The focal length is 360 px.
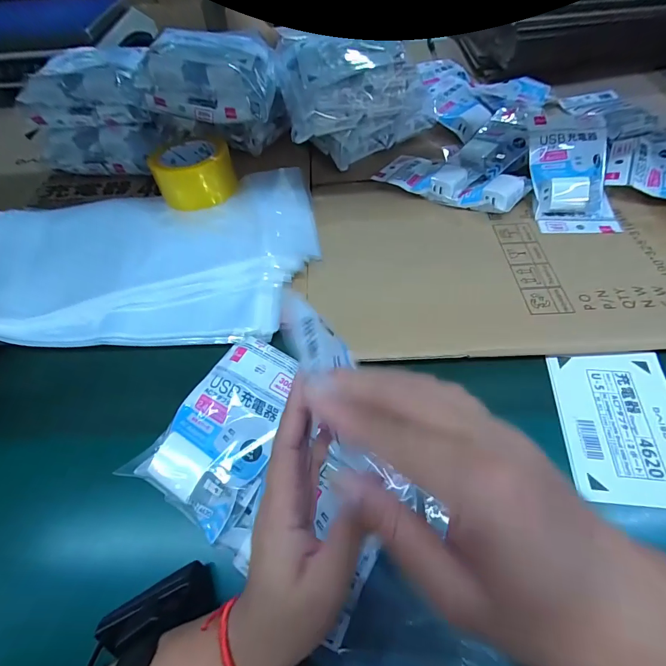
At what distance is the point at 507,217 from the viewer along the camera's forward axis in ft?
1.565

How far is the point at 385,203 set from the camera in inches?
19.89

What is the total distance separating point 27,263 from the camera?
1.497ft

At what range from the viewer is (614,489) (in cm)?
30.0

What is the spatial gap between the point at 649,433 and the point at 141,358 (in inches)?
25.33

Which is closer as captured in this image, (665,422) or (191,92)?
(665,422)

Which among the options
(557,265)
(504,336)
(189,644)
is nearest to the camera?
(189,644)

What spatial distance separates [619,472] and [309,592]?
28.7 centimetres

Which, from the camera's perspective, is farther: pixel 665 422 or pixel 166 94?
pixel 166 94

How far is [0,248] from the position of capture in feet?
1.483

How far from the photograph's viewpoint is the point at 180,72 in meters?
0.465

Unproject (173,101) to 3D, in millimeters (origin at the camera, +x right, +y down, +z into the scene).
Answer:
(-217, -315, 485)

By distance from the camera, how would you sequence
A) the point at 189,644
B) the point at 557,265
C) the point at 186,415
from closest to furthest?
the point at 189,644
the point at 186,415
the point at 557,265

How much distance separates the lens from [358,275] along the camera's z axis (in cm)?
50.9

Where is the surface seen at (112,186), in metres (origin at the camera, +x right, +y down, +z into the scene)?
(-0.343, -0.228, 0.555)

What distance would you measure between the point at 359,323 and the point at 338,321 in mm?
31

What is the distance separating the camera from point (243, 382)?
0.305m

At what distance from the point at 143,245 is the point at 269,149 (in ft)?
0.831

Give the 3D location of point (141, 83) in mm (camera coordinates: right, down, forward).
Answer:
(-254, -330, 472)

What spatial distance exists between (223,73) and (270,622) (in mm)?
582

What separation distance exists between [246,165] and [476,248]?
1.185 ft

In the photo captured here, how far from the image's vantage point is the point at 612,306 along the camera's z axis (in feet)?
1.237

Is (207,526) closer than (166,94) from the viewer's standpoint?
Yes
